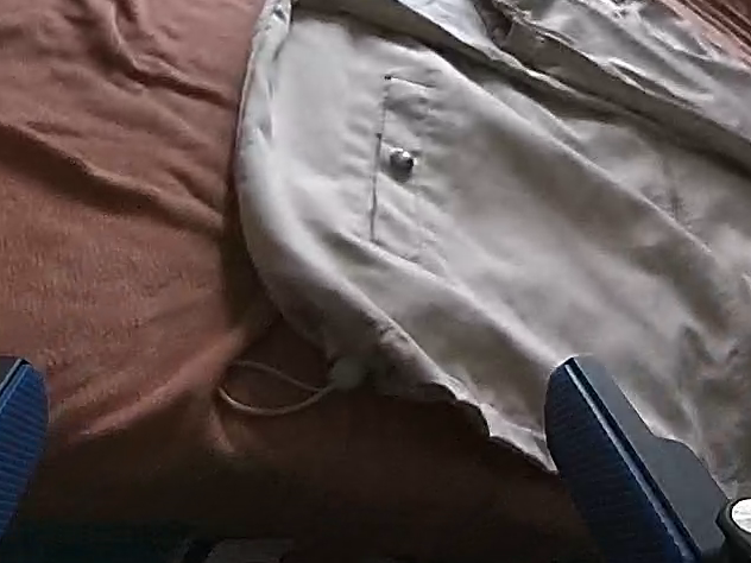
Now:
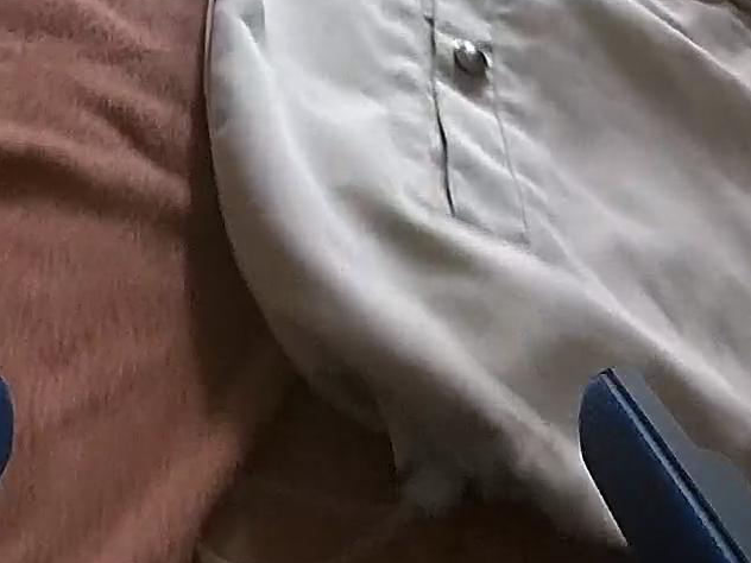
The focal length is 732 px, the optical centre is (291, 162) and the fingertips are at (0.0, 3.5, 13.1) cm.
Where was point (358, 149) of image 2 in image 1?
[320, 203]
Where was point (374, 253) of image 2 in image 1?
[323, 251]
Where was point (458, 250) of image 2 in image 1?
[372, 257]
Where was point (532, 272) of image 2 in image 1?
[417, 273]
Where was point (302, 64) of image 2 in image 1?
[292, 155]
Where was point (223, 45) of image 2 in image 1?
[246, 142]
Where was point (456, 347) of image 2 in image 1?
[367, 299]
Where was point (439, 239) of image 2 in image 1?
[362, 250]
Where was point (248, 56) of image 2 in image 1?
[260, 148]
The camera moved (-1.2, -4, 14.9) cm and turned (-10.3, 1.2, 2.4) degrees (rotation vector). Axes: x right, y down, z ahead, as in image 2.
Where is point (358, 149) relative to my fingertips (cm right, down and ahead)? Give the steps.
Match in image 1: (320, 203)
Lens distortion: small
With the camera's turn undone = (320, 203) rotated by (10.3, -1.2, -2.4) degrees = (304, 70)
Disparity in y = 70 - 149 = -79 px
Pixels from centre = 70 - 162 = -92 px
Depth = (focal length * move down - pixels from centre * move ahead) / disparity = (732 * (-4) - (-92) * 14.9) / (-79) = (-2928 - (-1370.8)) / (-79) = -1557.2 / (-79) = 19.7 cm
Right of the camera = (x - centre x) * depth / focal length = (358 - 291) * 19.7 / 732 = 1.8 cm
Down from the camera = (y - centre y) * depth / focal length = (149 - 162) * 19.7 / 732 = -0.3 cm
From the fingertips = (right, down, depth) - fingertips = (1.8, -0.3, 19.7) - (0.0, 3.5, 13.1) = (1.8, -3.8, 6.6) cm
Would closing now pinch that exact spot? no
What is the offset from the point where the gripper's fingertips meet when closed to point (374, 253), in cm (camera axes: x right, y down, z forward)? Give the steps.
Match in image 1: (323, 251)
Lens distortion: small
With the camera's turn undone = (323, 251) rotated by (10.3, -1.2, -2.4) degrees = (308, 118)
Disparity in y = 118 - 253 = -135 px
Pixels from centre = 118 - 162 = -44 px
Depth = (focal length * move down - pixels from centre * move ahead) / disparity = (732 * (-4) - (-44) * 14.9) / (-135) = (-2928 - (-655.6)) / (-135) = -2272.4 / (-135) = 16.8 cm
Right of the camera = (x - centre x) * depth / focal length = (374 - 291) * 16.8 / 732 = 1.9 cm
Down from the camera = (y - centre y) * depth / focal length = (253 - 162) * 16.8 / 732 = 2.1 cm
From the fingertips = (right, down, depth) - fingertips = (1.9, 2.1, 16.8) - (0.0, 3.5, 13.1) = (1.9, -1.4, 3.7) cm
Would closing now pinch that exact spot? no
